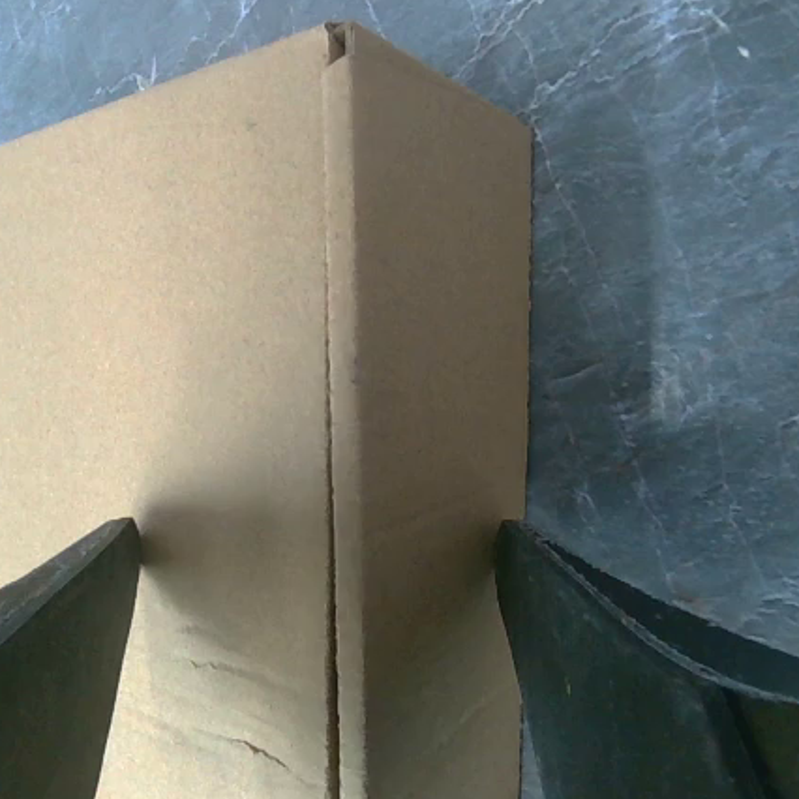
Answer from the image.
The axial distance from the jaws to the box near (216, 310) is 2 centimeters.
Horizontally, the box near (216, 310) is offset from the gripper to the left.
